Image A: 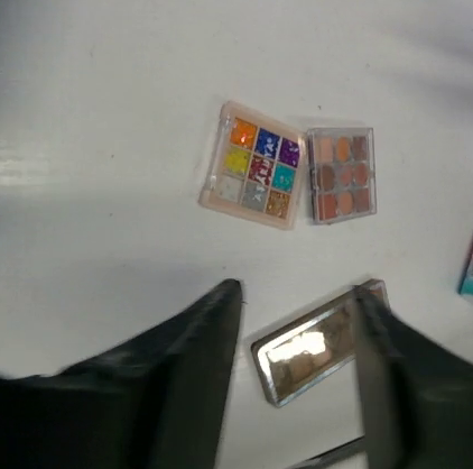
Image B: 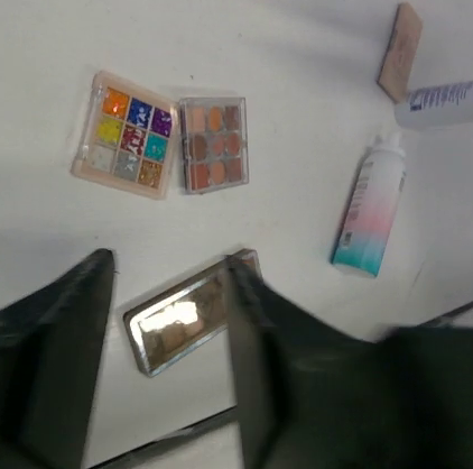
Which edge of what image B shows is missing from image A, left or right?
right
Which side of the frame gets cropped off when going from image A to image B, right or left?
left
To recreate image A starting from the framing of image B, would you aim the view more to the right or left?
left
